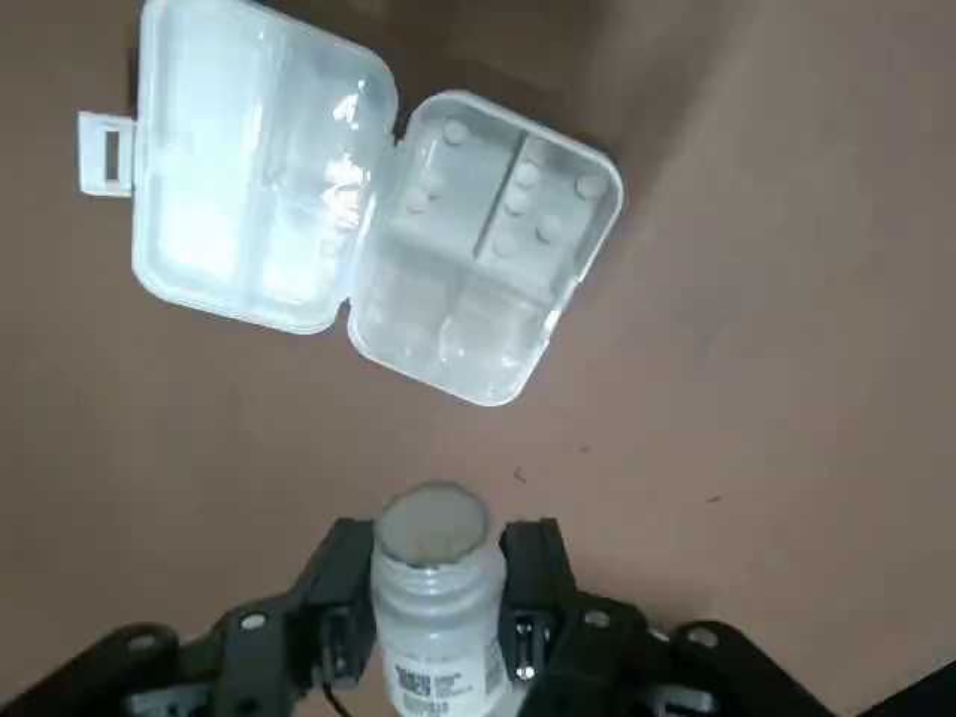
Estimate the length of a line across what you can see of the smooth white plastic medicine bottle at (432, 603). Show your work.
Real size ≈ 2.6 cm
Endpoints: (374, 610), (503, 595)
Size in pixels = √((503 - 374)² + (610 - 595)²) = 130 px
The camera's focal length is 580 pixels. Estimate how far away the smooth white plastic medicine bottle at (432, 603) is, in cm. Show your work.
Depth = focal length × real size / size in pixels = 580 × 2.6 / 130 = 11.6 cm
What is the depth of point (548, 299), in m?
0.212
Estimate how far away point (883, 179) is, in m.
0.202
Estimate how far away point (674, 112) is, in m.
0.193
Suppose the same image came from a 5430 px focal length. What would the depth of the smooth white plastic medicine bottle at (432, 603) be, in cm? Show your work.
Depth = focal length × real size / size in pixels = 5430 × 2.6 / 130 = 108.6 cm
